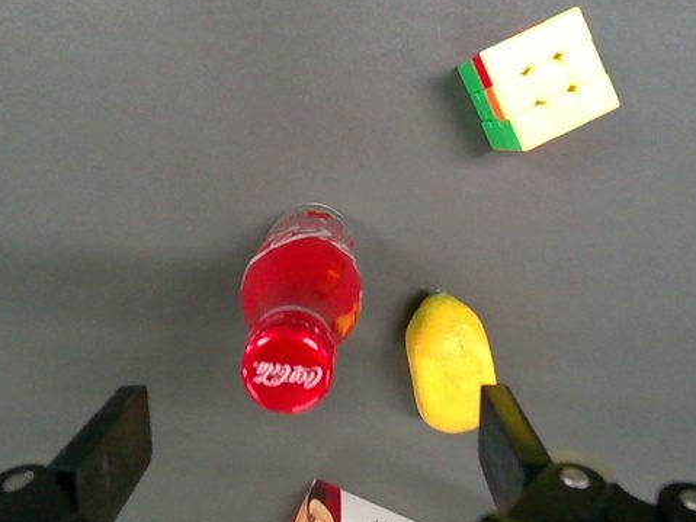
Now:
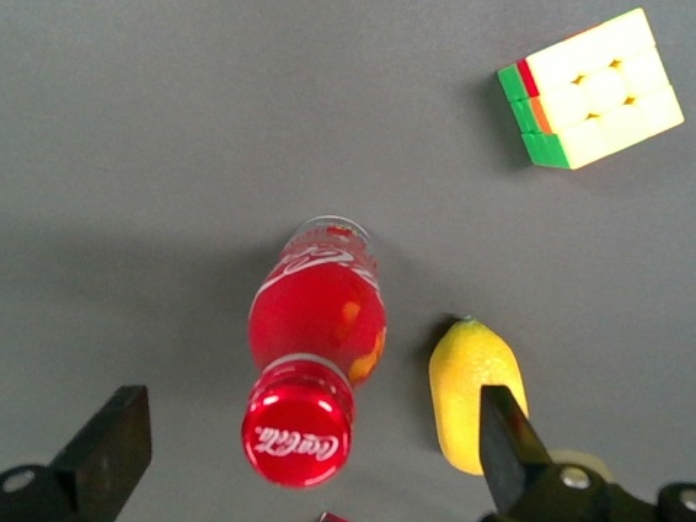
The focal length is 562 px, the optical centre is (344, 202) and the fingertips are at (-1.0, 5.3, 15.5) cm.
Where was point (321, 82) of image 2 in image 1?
[298, 80]
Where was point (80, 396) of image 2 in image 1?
[79, 398]
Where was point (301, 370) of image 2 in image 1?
[289, 316]
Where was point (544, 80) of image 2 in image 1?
[496, 72]
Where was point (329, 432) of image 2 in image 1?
[314, 364]
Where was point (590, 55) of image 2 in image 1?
[535, 50]
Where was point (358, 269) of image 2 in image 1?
[336, 243]
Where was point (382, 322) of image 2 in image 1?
[359, 287]
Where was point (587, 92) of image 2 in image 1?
[534, 82]
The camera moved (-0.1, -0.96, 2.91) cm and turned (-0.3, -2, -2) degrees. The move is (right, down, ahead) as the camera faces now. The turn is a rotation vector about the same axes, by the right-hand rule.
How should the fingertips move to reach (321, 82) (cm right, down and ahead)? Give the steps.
In image 1: (298, 80)
Lens distortion: small
Corrected for the turn = (298, 80) rotated by (0.3, 2, 2) degrees = (322, 76)
Disparity in y = 76 - 82 = -6 px, too small to triangulate
Estimated depth: about 30.7 cm
Right of the camera = (x - centre x) * depth / focal length = (321 - 344) * 30.7 / 562 = -1.3 cm
Down from the camera = (y - centre y) * depth / focal length = (82 - 202) * 30.7 / 562 = -6.6 cm
From the fingertips = (right, down, depth) - fingertips = (-1.3, -6.6, 30.7) - (-1.0, 5.3, 15.5) = (-0.3, -11.9, 15.2) cm
Would closing now pinch that exact spot? no
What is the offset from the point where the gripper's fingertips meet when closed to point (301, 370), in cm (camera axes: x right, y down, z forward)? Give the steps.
In image 1: (289, 316)
Lens distortion: small
Corrected for the turn = (289, 316) rotated by (0.3, 2, 2) degrees = (305, 311)
Disparity in y = 311 - 370 = -59 px
Pixels from centre = 311 - 202 = 109 px
Depth = (focal length * move down - pixels from centre * move ahead) / disparity = (562 * (-0.96) - 109 * 2.91) / (-59) = (-539.52 - 317.19) / (-59) = -856.71 / (-59) = 14.5 cm
Right of the camera = (x - centre x) * depth / focal length = (301 - 344) * 14.5 / 562 = -1.1 cm
Down from the camera = (y - centre y) * depth / focal length = (370 - 202) * 14.5 / 562 = 4.3 cm
From the fingertips = (right, down, depth) - fingertips = (-1.1, 4.3, 14.5) - (-1.0, 5.3, 15.5) = (-0.1, -1.0, -1.0) cm
Would closing now pinch that exact spot? maybe
